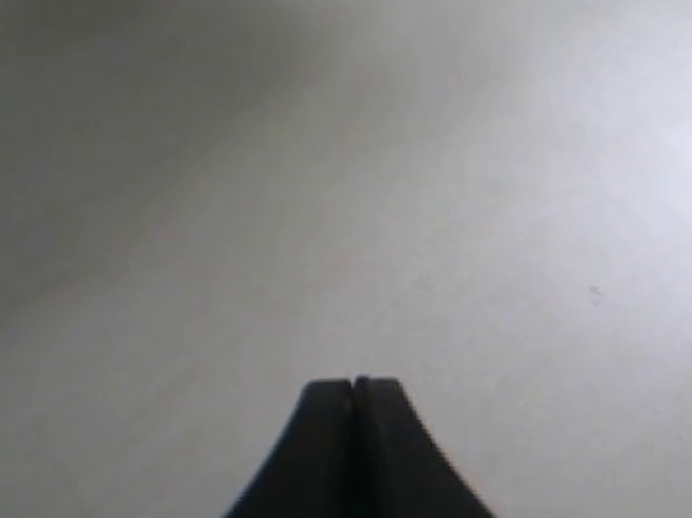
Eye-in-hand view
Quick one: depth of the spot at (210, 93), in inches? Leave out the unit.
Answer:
7
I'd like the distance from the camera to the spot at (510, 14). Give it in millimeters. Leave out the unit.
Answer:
224
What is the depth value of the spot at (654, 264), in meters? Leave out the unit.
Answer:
0.21
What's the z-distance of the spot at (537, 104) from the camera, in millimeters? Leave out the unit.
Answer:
216
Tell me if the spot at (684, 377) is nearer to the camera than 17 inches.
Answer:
yes
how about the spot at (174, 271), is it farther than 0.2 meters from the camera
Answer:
no
